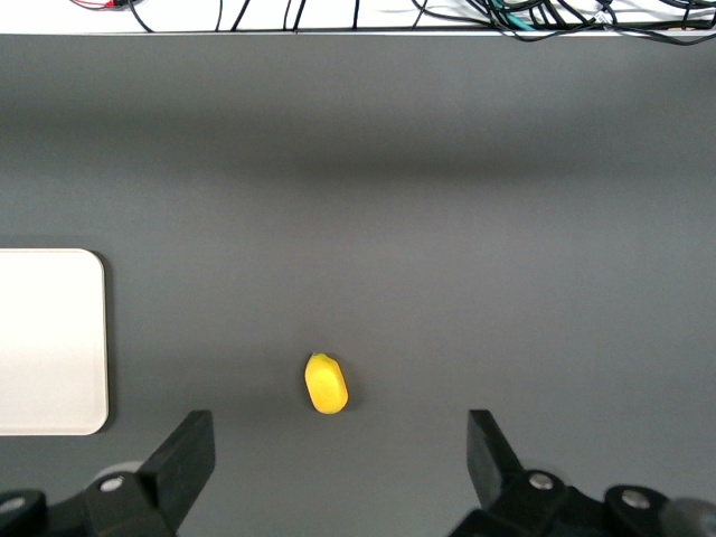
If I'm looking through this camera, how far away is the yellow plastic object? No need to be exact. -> 0.57 m.
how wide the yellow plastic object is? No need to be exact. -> 0.05 m.
